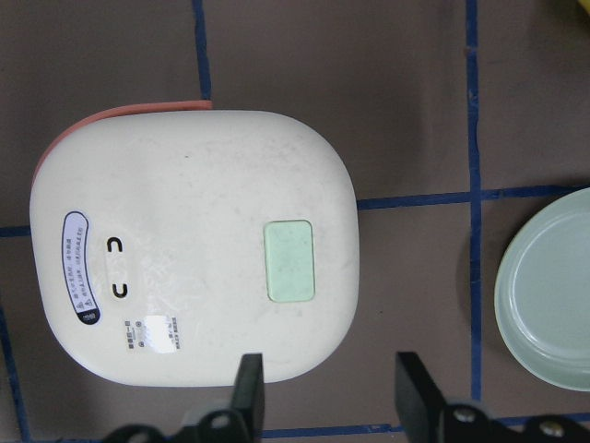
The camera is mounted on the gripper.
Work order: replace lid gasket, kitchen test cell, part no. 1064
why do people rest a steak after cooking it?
So it keeps more of its juices
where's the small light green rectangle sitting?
On top of the white appliance
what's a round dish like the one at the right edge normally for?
Holding or serving food
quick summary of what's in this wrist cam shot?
A white rounded appliance with a green rectangle on top and a pale green round dish sit on a brownish surface marked with blue lines, with dark gripper fingers at the bottom edge.
Estimate the distance that separates the button located at (289, 261) and the spot at (556, 73).
About 32 centimetres
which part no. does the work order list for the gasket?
1064
